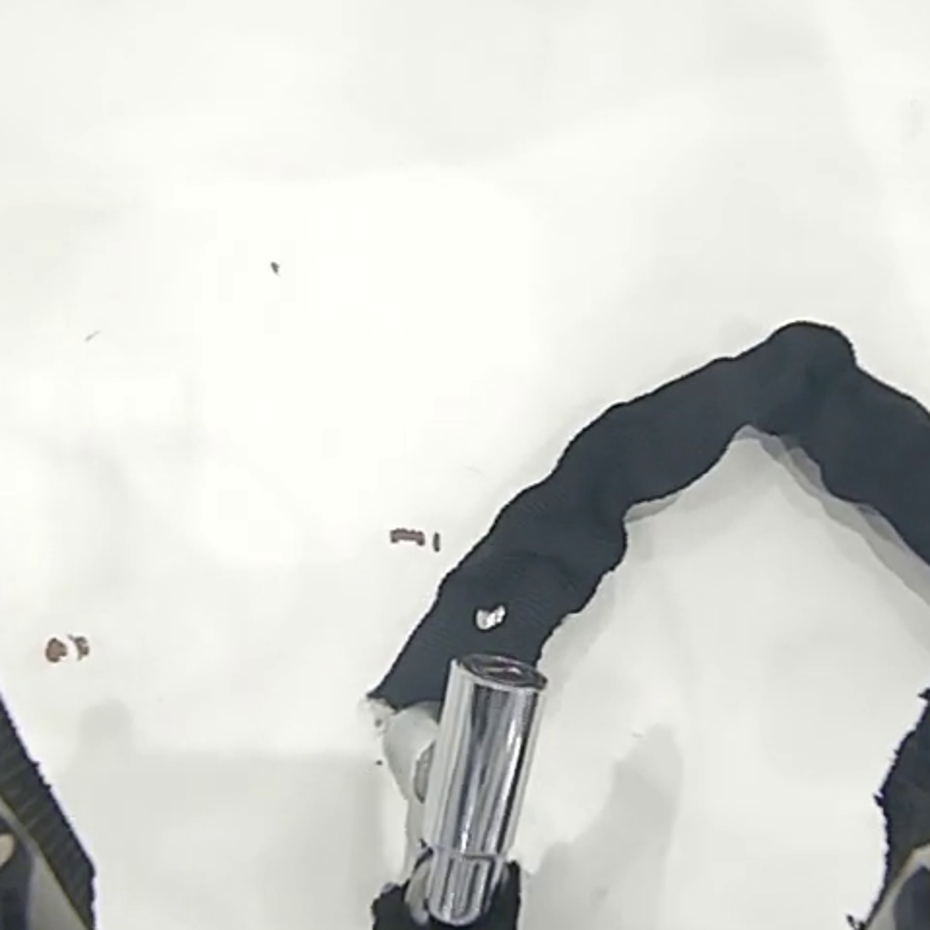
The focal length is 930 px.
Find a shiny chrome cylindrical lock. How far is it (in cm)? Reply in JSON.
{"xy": [490, 699], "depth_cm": 16.6}
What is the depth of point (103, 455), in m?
0.21
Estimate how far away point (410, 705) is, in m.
0.20
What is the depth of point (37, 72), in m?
0.24
